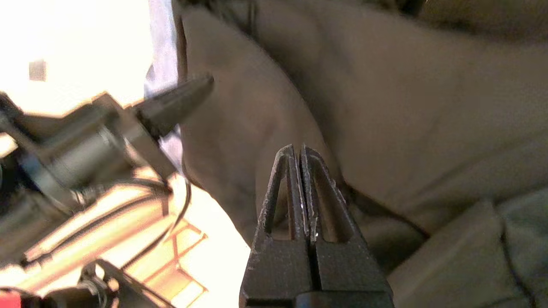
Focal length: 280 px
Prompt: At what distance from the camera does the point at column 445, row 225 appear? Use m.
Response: That's 0.258 m.

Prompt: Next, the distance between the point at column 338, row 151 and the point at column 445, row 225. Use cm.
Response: Roughly 12.3 cm in a straight line.

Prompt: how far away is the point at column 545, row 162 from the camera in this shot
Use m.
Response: The camera is 0.196 m from the point at column 545, row 162.

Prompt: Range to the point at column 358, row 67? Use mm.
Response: 256 mm.

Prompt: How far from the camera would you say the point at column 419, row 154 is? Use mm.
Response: Its depth is about 251 mm.

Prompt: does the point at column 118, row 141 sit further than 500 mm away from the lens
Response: No

